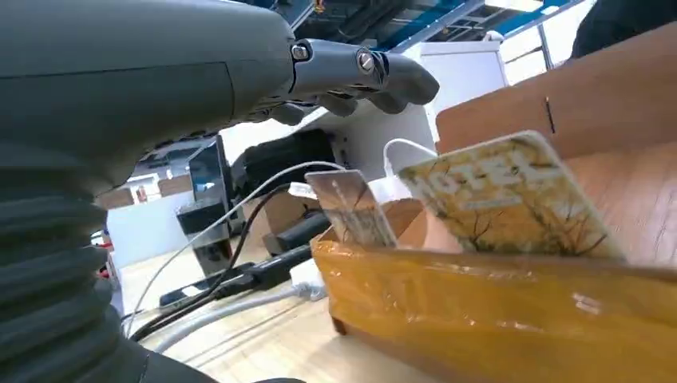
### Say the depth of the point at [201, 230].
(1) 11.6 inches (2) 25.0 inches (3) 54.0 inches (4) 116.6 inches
(2) 25.0 inches

